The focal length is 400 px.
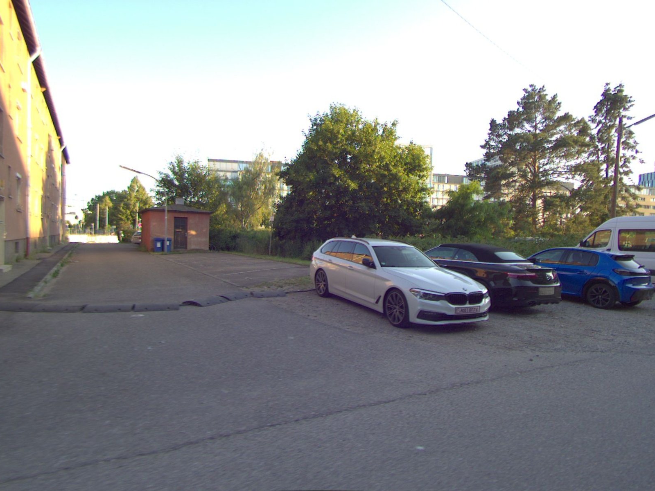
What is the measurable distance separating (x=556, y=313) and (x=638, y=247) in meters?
8.44

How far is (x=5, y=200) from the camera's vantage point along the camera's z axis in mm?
14059

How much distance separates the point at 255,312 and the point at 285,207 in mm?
22510

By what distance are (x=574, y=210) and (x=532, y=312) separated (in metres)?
39.6

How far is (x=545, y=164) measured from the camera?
44235mm

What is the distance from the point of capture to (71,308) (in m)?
7.30

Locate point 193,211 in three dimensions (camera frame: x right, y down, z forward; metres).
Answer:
(-9.96, -2.40, 29.80)

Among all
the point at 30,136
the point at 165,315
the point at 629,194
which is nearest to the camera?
the point at 165,315

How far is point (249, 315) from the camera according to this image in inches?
290

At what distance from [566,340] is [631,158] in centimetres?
4912

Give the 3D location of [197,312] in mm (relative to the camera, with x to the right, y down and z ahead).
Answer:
(-2389, 1193, 7394)

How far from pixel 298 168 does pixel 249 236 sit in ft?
44.9

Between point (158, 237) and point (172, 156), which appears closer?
point (158, 237)

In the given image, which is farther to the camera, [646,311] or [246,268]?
[246,268]

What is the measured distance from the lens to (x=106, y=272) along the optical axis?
13471 millimetres

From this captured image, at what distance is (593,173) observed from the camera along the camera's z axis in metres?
41.3

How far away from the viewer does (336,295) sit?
988 centimetres

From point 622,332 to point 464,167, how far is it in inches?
1533

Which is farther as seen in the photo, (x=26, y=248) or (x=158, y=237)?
(x=158, y=237)

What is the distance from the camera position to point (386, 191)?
26.1 m

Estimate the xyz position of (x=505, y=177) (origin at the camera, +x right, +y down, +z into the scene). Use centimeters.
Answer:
(1809, -666, 4136)

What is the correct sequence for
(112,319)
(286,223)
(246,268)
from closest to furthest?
(112,319)
(246,268)
(286,223)

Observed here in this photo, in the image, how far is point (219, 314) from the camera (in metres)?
7.28
